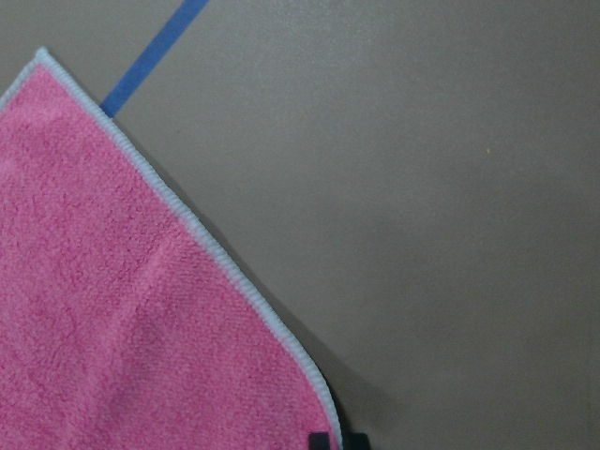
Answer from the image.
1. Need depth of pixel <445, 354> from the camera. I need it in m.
roughly 0.160 meters
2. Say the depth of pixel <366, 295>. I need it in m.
roughly 0.170 meters
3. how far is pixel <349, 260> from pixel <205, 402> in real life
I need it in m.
roughly 0.086 meters
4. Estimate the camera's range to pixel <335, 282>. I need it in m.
roughly 0.173 meters
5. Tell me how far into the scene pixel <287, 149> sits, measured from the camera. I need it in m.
roughly 0.182 meters
